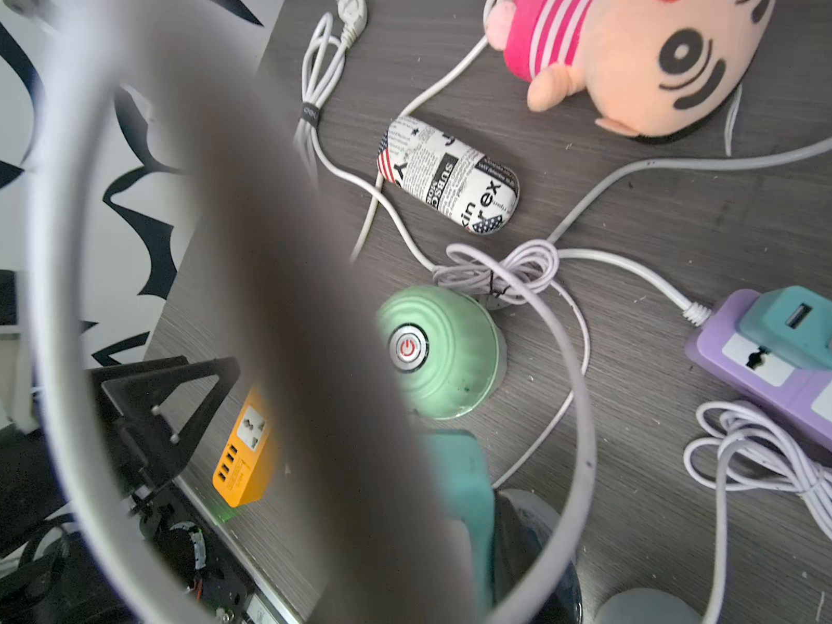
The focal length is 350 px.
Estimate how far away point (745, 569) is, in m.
0.22
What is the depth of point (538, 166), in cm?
31.5
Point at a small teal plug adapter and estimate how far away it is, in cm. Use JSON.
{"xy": [791, 321], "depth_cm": 17.6}
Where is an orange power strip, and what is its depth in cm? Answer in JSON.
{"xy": [244, 473], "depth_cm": 36.3}
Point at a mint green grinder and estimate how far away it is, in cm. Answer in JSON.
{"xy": [441, 334], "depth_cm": 20.6}
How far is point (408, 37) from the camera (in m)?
0.40
